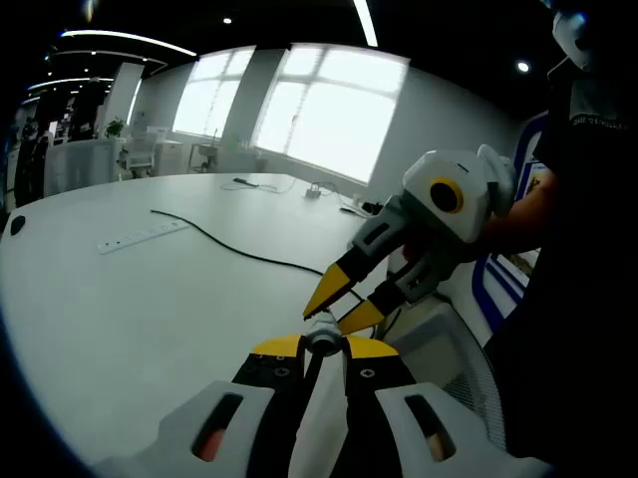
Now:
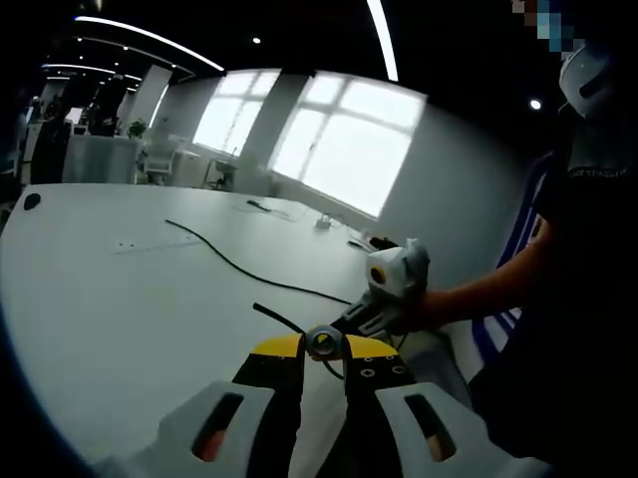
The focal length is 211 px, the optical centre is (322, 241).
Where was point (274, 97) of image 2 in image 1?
[251, 74]
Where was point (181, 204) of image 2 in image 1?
[166, 192]
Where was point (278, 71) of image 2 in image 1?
[253, 48]
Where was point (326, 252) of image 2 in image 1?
[319, 221]
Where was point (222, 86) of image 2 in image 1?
[196, 71]
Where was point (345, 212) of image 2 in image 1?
[333, 180]
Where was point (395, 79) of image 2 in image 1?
[374, 44]
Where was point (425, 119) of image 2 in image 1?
[408, 82]
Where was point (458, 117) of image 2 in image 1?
[442, 79]
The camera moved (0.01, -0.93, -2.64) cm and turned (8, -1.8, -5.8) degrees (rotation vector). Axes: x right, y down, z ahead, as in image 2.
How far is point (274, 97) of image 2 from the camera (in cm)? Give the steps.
Same point in image 1: (251, 74)
Lens distortion: too large to triangulate
Depth ≈ 291.6 cm
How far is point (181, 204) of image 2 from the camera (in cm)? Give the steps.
Same point in image 1: (166, 192)
Lens distortion: too large to triangulate
Depth ≈ 78.0 cm
